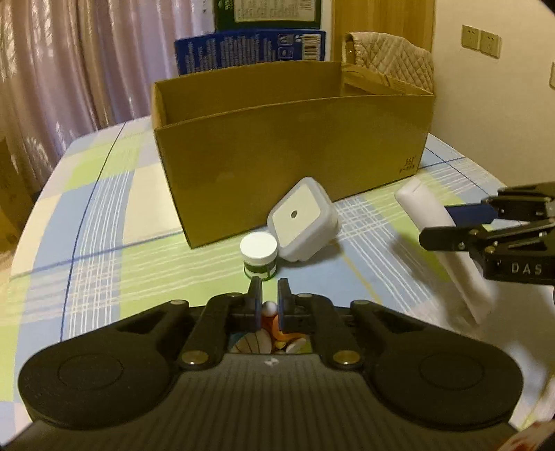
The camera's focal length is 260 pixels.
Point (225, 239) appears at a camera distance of 262 millimeters.
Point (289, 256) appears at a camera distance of 220 millimeters.
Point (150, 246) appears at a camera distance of 256 millimeters.
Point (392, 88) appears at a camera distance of 320 millimeters.
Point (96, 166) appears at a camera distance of 394 millimeters.
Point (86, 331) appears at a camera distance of 176 millimeters.
